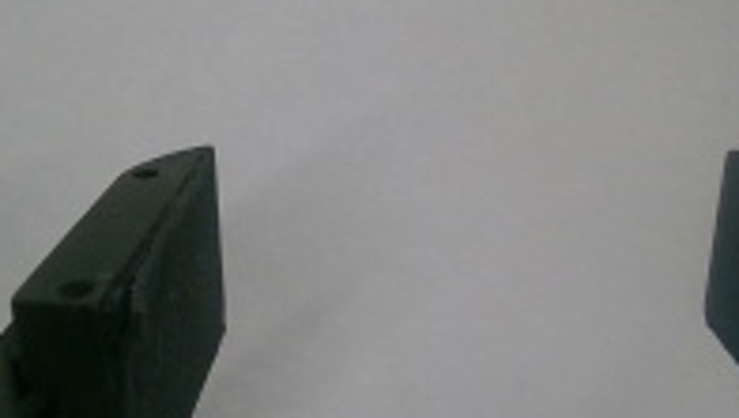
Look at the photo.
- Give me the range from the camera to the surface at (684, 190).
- approximately 22.7 cm
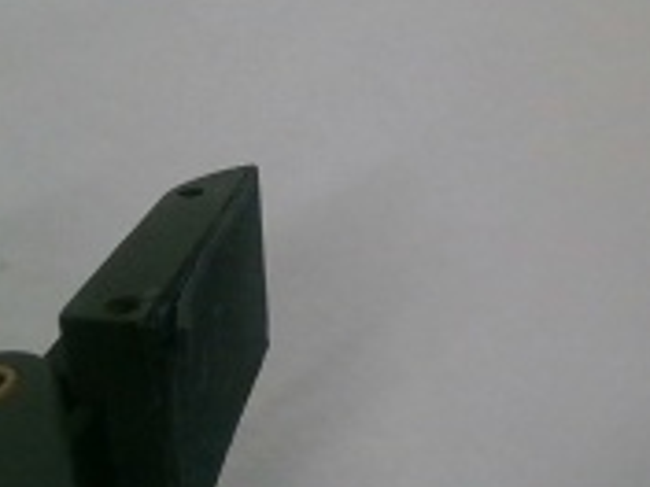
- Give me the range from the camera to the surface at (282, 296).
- approximately 16.9 cm
